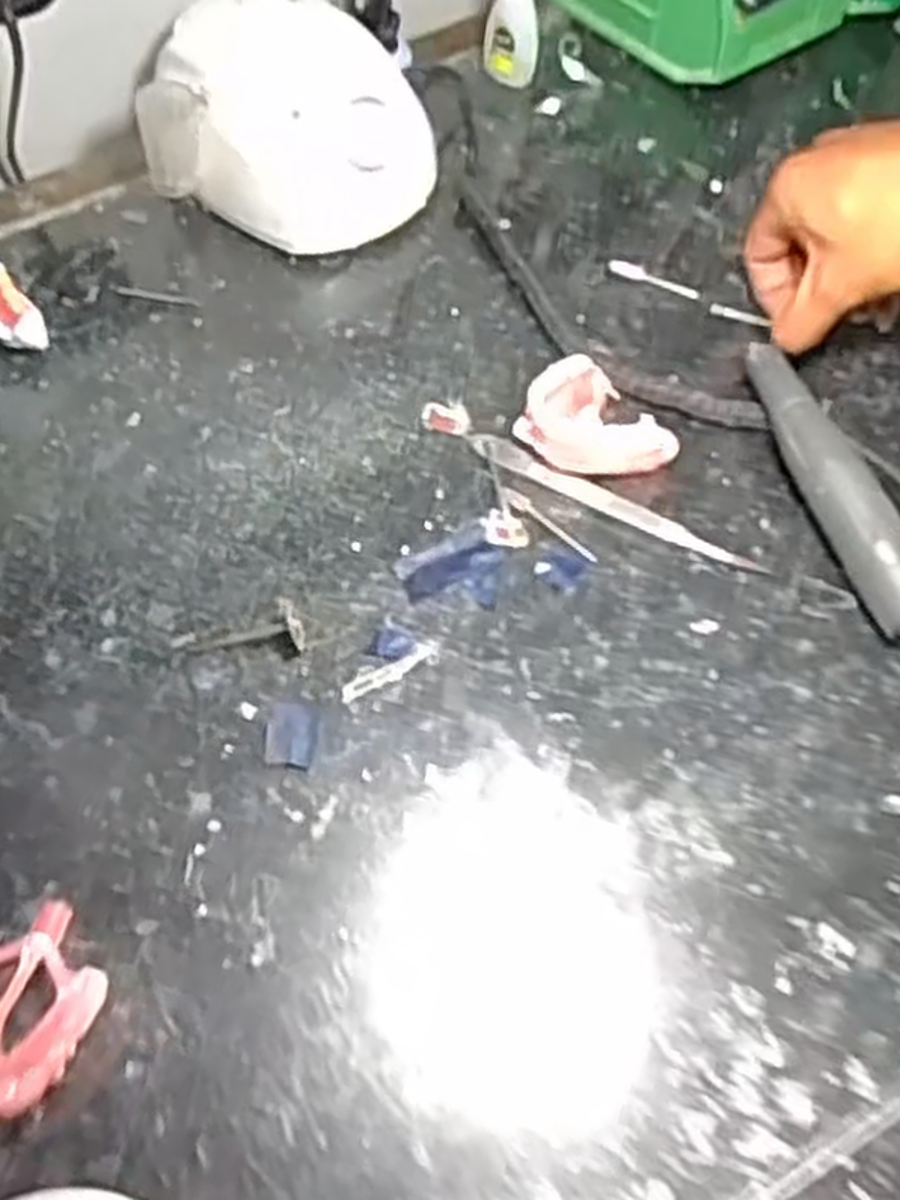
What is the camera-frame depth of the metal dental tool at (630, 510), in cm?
50.4
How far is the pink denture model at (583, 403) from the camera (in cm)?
51.8
